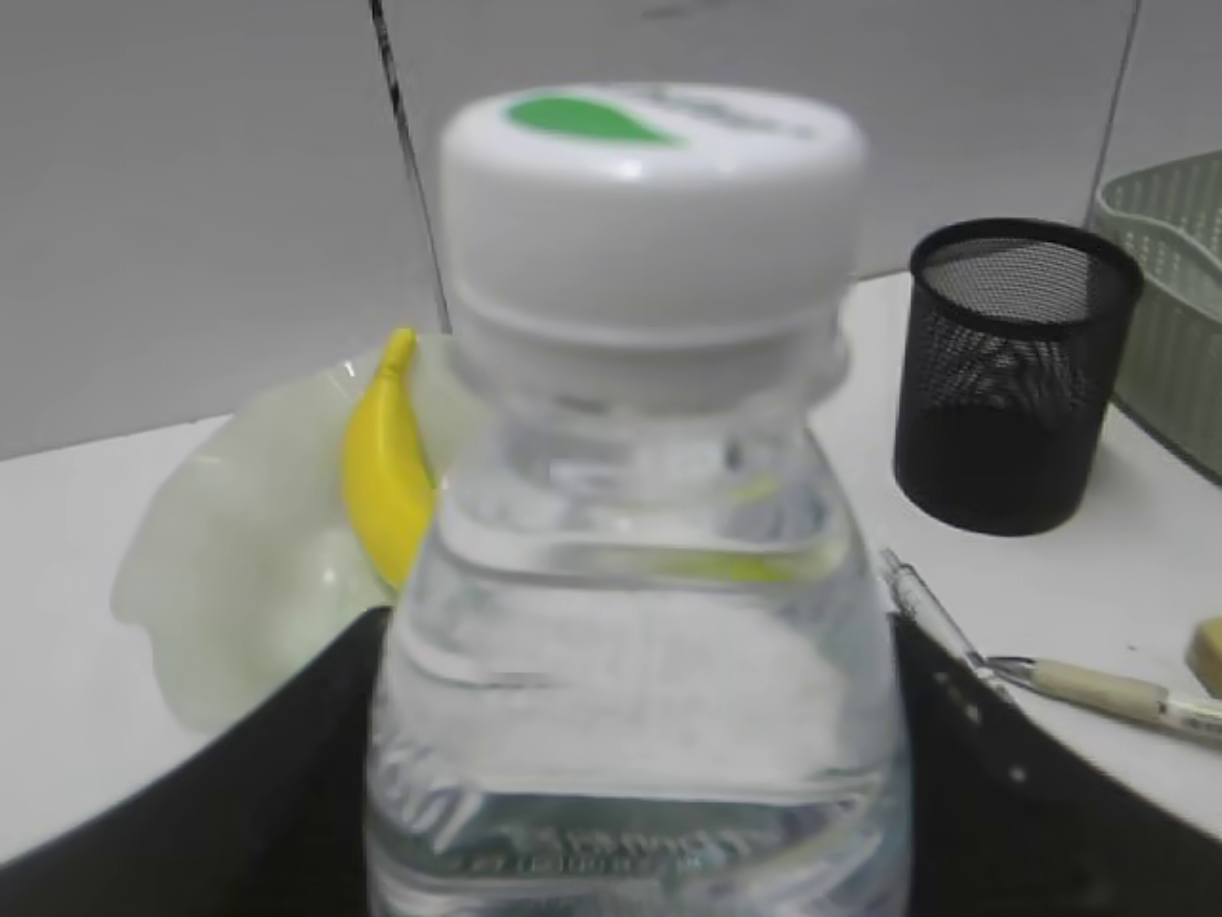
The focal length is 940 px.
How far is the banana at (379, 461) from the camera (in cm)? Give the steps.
True span: about 3.3 cm
Opposite edges: (343, 466), (424, 456)
Apparent span = sqrt((424 - 343)^2 + (466 - 456)^2) = 82 px
Depth = focal length * true span / apparent span = 940 * 3.3 / 82 = 37.8 cm
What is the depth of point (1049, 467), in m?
0.361
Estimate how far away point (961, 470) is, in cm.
37.2
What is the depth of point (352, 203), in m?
0.446
